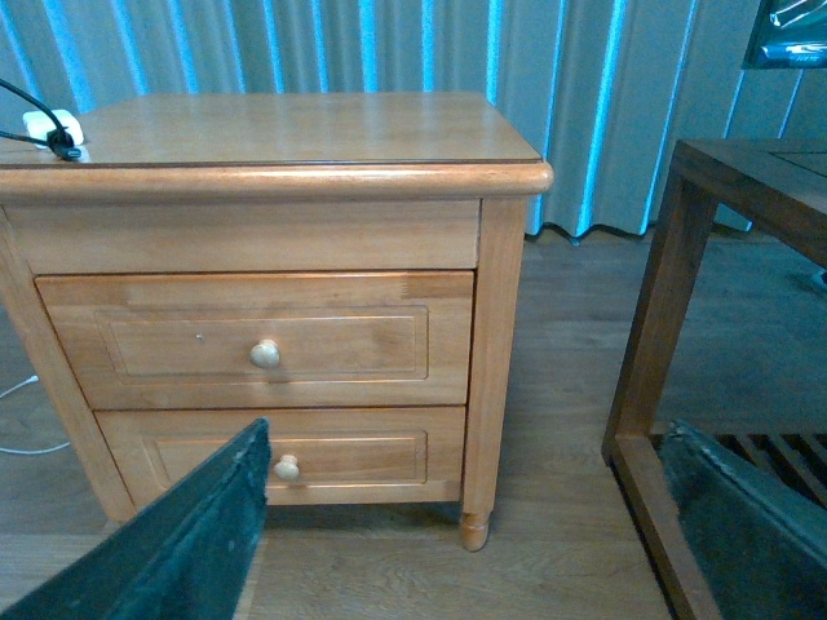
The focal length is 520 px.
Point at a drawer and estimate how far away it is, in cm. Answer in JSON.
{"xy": [357, 339], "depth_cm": 47.0}
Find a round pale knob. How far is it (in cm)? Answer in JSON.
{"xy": [265, 351], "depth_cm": 45.6}
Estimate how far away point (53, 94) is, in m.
1.304
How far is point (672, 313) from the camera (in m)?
0.656
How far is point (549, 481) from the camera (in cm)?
75.8
